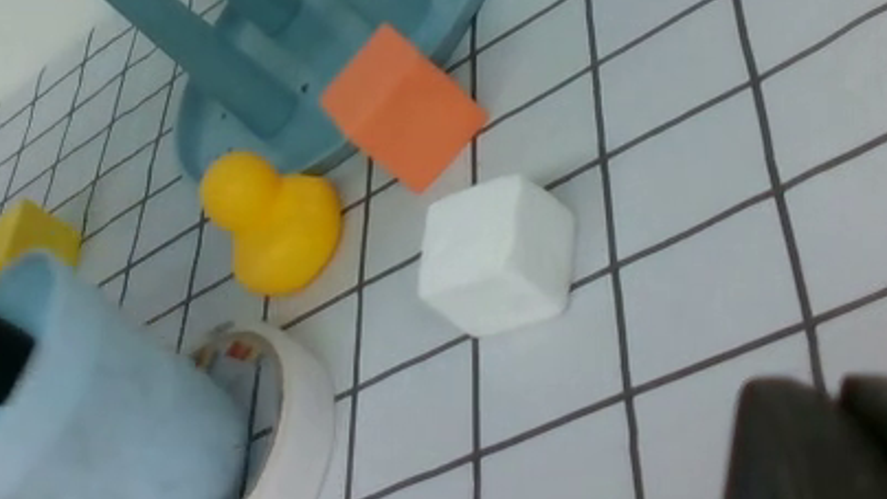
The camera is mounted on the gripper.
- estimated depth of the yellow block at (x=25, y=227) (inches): 22
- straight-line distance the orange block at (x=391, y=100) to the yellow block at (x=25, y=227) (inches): 9
